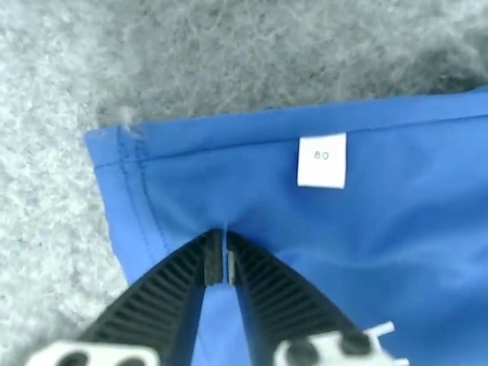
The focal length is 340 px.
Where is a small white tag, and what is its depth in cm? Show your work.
Location: (321, 160)
Edges: (321, 187), (323, 136)
Apparent size = √((323 - 321)² + (187 - 136)²) = 51 px
Real size ≈ 1.7 cm
Depth = focal length · real size / apparent size = 340 · 1.7 / 51 = 11.3 cm
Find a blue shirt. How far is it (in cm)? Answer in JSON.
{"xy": [380, 229], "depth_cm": 11.8}
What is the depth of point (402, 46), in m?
0.109
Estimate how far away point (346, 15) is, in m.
0.106
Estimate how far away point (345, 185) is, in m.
0.114
